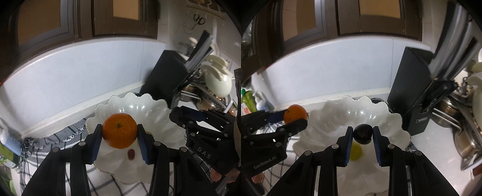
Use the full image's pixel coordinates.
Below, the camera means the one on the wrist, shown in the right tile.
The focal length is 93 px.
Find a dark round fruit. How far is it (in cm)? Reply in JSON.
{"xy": [363, 134], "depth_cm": 10.6}
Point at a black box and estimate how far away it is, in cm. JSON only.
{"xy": [409, 96], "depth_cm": 18.5}
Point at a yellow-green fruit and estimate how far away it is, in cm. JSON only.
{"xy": [356, 151], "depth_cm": 18.5}
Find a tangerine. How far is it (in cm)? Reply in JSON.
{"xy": [295, 113], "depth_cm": 11.3}
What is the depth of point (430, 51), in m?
0.16
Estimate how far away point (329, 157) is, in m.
0.06
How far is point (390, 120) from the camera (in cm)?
23.9
